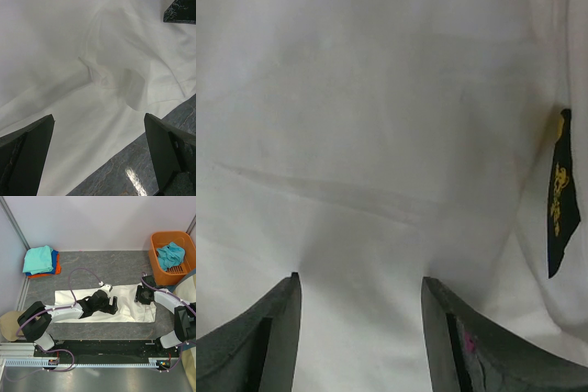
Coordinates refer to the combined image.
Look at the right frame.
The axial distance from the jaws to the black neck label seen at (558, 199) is 0.3 inches.
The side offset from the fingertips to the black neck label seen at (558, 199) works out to 2.3 inches to the right.
